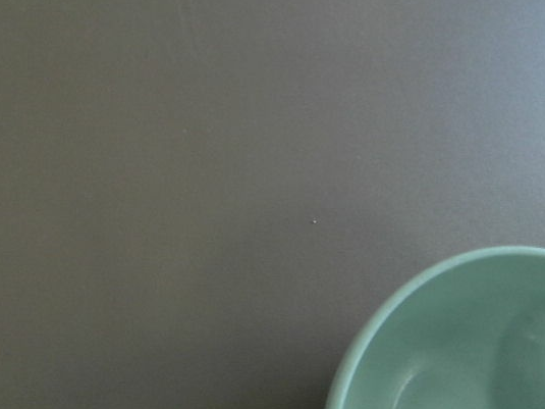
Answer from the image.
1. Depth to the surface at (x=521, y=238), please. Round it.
I'd say 23 centimetres.
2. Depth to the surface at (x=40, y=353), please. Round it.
I'd say 17 centimetres.
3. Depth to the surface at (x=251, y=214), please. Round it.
I'd say 20 centimetres.
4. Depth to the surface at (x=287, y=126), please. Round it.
I'd say 21 centimetres.
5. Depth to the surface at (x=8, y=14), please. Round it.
I'd say 19 centimetres.
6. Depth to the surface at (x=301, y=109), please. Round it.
I'd say 21 centimetres.
